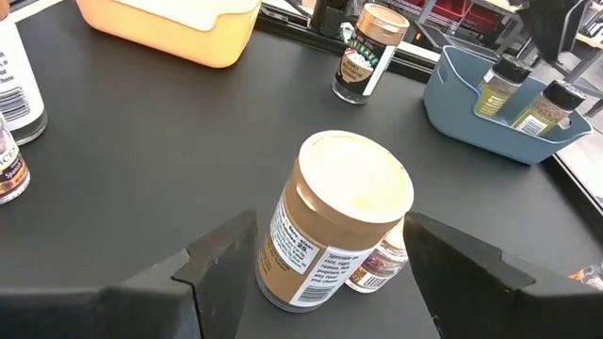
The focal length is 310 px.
need width of the tan-lidded jar at (340,221)
(Unit: millimetres) Answer in a sentence.

The true width of the tan-lidded jar at (340,221) is 53 millimeters.

What is the distance between the tan-lidded jar at (340,221) and the tiny pinkish-lidded jar at (379,266), measured point to point? (Unit: millimetres) Answer in a sentence.

Measured point to point, the tan-lidded jar at (340,221) and the tiny pinkish-lidded jar at (379,266) are 91 millimeters apart.

The tan-lidded jar at (340,221) and the tiny pinkish-lidded jar at (379,266): which of them is farther from the lens? Answer in a sentence.

Of the tan-lidded jar at (340,221) and the tiny pinkish-lidded jar at (379,266), the one farther from the camera is the tiny pinkish-lidded jar.

